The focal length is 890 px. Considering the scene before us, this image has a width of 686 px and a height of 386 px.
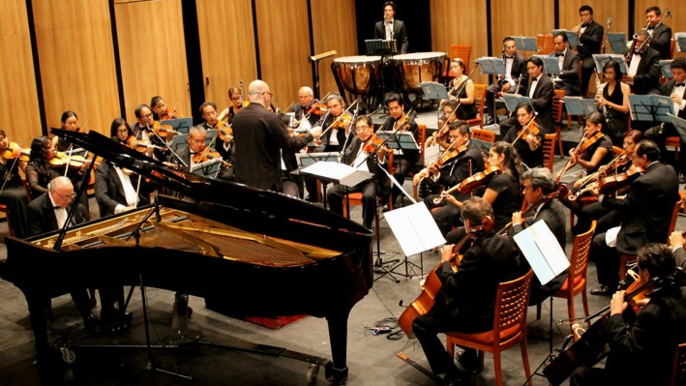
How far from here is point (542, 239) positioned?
16.9 feet

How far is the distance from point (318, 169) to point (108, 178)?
2.08m

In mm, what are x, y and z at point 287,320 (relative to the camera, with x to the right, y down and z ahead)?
(-413, 957, 6685)

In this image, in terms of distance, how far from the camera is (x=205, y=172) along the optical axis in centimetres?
830

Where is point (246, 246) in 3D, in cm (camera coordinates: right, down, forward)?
(-65, 36, 597)

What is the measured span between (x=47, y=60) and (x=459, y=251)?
21.5 ft

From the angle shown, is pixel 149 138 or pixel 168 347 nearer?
pixel 168 347

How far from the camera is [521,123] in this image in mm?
8913

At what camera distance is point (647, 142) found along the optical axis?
6643 mm

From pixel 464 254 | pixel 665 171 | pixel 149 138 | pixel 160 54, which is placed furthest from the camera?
pixel 160 54

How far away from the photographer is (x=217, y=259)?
5.32 metres

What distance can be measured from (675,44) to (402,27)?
3847mm

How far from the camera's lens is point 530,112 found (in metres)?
8.85

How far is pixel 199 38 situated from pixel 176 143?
350 cm

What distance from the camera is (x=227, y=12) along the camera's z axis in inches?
496

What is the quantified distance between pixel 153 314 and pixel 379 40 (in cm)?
697

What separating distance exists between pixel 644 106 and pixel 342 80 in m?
5.49

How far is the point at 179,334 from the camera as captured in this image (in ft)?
21.0

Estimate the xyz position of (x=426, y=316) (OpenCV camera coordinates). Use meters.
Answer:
(0.50, 0.75, 5.41)

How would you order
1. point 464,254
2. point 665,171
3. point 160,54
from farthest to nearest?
point 160,54, point 665,171, point 464,254

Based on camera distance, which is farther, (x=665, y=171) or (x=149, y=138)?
(x=149, y=138)

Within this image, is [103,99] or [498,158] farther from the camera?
[103,99]

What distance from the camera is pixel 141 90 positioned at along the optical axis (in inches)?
456
